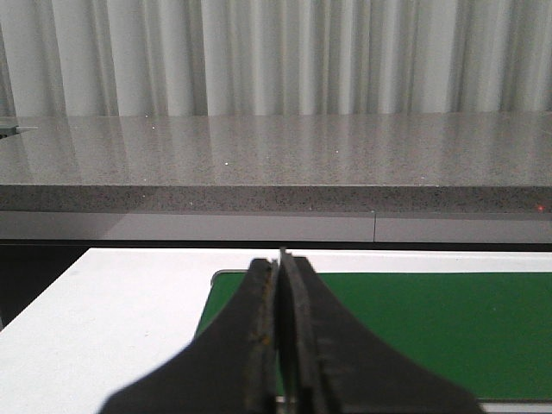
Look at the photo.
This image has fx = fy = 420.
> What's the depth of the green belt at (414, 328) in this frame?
12.8 in
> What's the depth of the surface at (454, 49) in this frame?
41.5 in
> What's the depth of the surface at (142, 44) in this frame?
44.3 in
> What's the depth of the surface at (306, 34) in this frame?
42.0 in
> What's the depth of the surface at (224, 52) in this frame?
43.3 in
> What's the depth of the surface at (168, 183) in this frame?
23.5 in
